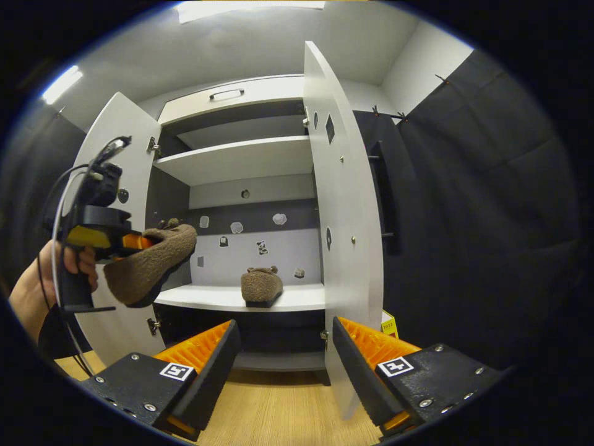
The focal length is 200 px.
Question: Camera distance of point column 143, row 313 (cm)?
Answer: 35.9 centimeters, roughly.

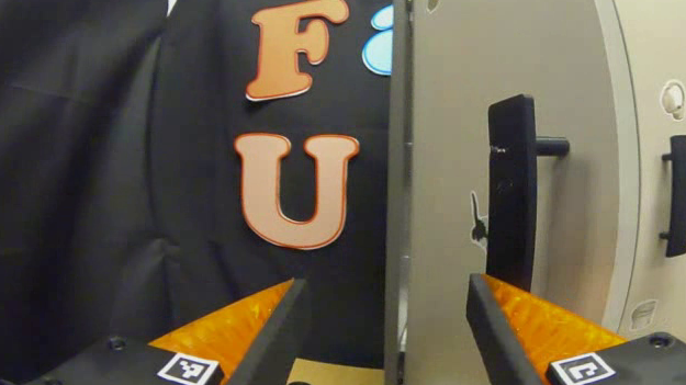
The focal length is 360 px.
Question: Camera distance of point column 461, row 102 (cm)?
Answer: 25.9 centimeters, roughly.

